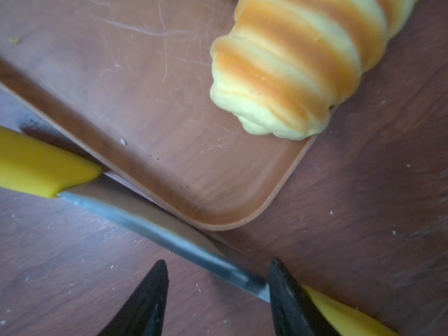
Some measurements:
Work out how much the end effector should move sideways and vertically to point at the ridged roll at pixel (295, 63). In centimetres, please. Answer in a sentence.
Jog 2.9 cm right and 8.7 cm up.
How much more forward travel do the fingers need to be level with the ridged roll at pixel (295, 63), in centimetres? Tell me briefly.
About 2.2 cm, forward only.
